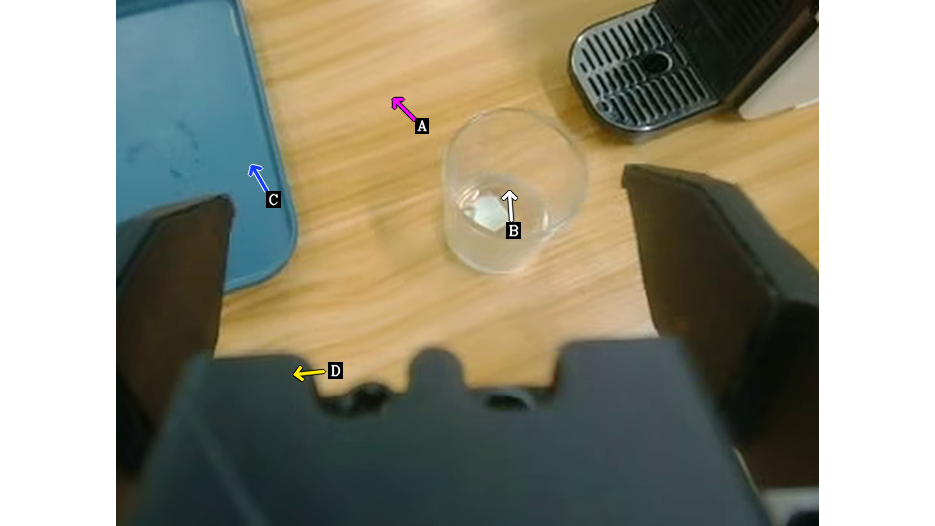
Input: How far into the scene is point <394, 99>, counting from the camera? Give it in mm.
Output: Its depth is about 368 millimetres.
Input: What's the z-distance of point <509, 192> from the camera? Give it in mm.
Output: 355 millimetres or so.
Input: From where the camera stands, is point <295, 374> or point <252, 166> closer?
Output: Point <295, 374> is closest.
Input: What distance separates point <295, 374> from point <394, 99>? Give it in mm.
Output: About 337 millimetres.
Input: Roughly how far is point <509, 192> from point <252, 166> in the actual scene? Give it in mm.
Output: Straight line: 168 millimetres.
